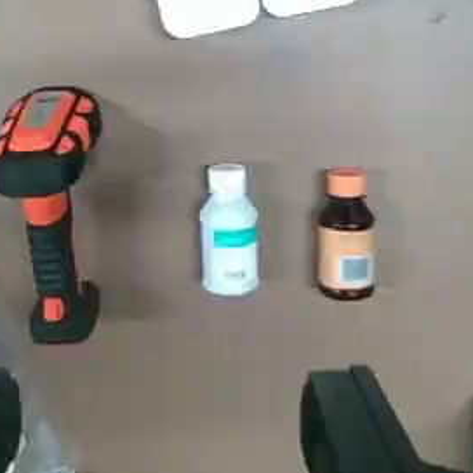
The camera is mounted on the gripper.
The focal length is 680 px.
Tell me how far into the scene the white bottle at pixel x=228, y=216 sits, measured from the camera.
A) 34.1 cm
B) 52.2 cm
B
How wide is the brown medicine bottle at pixel x=345, y=277, for grasping purposes?
A) 7.0 cm
B) 2.4 cm
C) 4.1 cm
C
How wide do my fingers need to spread to hold the white bottle at pixel x=228, y=216?
A) 2.5 cm
B) 1.5 cm
C) 4.2 cm
C
How big is the white bottle at pixel x=228, y=216 along its longest side?
A) 10.3 cm
B) 86.6 cm
C) 42.6 cm
D) 20.9 cm
A
How long does the brown medicine bottle at pixel x=345, y=277 measure from end to end?
A) 10.2 cm
B) 5.0 cm
A
Estimate the camera's range to the brown medicine bottle at pixel x=345, y=277.
A) 73.2 cm
B) 52.1 cm
B
